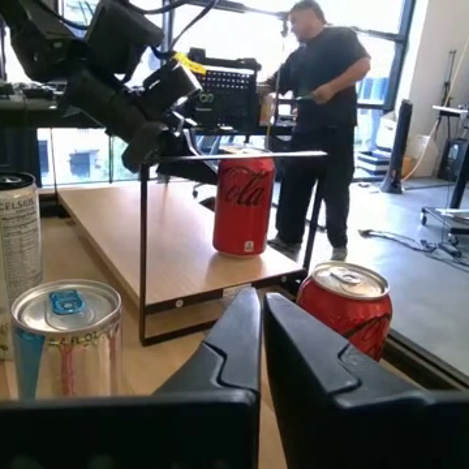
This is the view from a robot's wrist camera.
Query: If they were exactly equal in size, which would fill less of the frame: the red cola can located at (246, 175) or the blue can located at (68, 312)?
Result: the red cola can
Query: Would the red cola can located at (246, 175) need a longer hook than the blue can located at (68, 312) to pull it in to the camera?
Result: yes
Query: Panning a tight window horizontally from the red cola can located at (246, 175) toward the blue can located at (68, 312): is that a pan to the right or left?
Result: left
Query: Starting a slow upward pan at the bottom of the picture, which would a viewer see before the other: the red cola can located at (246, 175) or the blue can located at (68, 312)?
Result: the blue can
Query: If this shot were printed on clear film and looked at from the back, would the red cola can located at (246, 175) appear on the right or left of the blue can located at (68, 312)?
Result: left
